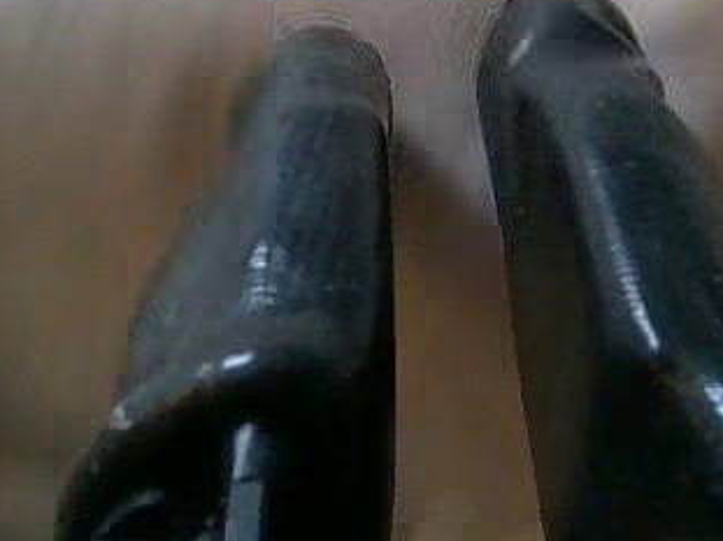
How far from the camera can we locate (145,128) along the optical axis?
0.345 ft

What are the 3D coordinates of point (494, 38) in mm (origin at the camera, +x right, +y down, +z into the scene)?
(14, -25, 98)

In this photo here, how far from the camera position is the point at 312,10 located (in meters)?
0.101

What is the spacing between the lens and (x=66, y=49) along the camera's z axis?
0.102 m

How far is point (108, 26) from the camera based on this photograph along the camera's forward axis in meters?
0.101

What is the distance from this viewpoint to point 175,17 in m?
0.101

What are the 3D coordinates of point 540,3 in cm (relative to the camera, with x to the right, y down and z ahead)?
(1.9, -2.8, 9.5)

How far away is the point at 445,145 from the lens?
0.103 meters

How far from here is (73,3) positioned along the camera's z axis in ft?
0.332

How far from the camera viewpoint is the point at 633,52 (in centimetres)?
8.9

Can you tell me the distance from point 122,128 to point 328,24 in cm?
2.6

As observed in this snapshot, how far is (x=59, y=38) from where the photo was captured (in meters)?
0.102

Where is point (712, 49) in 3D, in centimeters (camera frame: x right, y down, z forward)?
(3.9, -2.5, 9.9)
